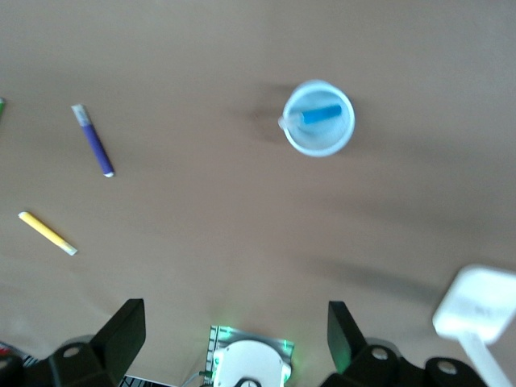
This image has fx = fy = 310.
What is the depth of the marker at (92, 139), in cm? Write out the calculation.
True size: about 13.3 cm
Opposite edges: (76, 105), (111, 176)
Size in the image = sqrt((111 - 76)^2 + (176 - 105)^2) = 79 px
Distance = focal length * true size / size in the image = 310 * 13.3 / 79 = 52.2 cm
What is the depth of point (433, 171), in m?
0.503
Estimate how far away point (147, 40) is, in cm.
47.6
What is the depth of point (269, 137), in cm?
51.5
